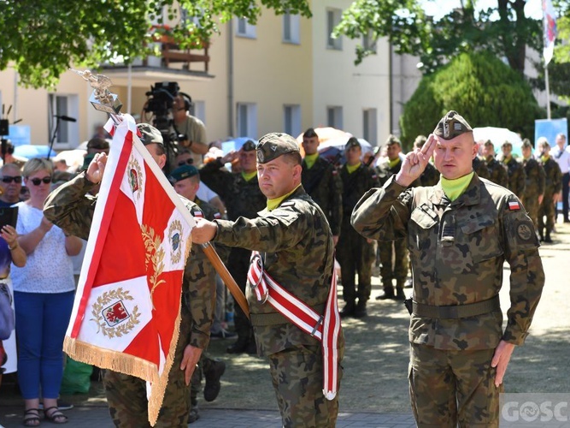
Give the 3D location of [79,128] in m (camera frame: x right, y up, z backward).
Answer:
(-5.68, 2.36, -30.15)

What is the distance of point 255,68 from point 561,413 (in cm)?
2975

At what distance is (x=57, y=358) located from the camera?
895 cm

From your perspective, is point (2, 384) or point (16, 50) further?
point (16, 50)

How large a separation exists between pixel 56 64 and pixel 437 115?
22872 millimetres

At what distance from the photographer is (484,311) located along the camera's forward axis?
5.68m

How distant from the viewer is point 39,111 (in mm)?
28367

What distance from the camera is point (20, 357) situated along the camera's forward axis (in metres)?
8.83

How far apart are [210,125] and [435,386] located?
29.5m

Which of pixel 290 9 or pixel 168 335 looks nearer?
pixel 168 335

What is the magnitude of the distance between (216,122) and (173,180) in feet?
89.4

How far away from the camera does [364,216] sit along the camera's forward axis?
5.87 metres

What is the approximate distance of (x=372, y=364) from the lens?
10843 millimetres

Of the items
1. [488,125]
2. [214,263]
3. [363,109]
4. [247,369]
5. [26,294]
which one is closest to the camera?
[214,263]

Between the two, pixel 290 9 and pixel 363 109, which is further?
pixel 363 109

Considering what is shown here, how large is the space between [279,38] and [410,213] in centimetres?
3314

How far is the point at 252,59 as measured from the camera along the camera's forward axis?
3700cm

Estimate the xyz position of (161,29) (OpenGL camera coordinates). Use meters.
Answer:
(-1.99, 2.96, -17.47)

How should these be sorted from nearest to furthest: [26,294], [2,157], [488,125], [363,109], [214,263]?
[214,263]
[26,294]
[2,157]
[488,125]
[363,109]

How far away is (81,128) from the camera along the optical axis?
30210 millimetres

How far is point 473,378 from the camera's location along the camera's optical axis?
5.66 meters

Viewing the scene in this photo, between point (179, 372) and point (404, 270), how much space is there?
352 inches

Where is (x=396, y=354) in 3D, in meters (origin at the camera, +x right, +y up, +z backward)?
(1.15, -1.46, -11.26)
